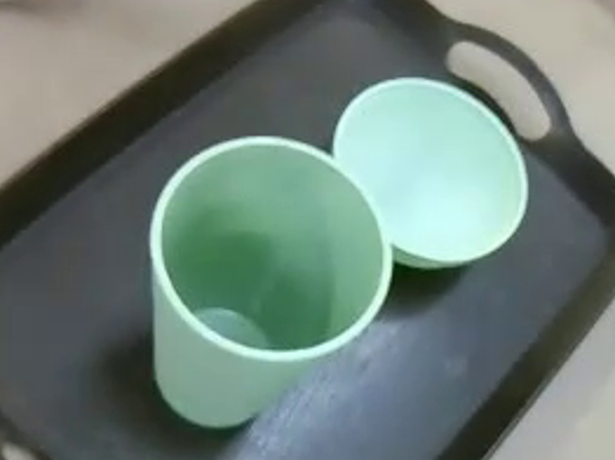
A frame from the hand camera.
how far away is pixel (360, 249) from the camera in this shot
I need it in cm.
33.3 cm.
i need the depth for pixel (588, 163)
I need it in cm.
54.1 cm.
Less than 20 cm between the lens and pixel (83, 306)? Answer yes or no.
No.
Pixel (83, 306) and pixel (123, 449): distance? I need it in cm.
8.0 cm.
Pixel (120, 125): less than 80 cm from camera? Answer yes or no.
Yes.
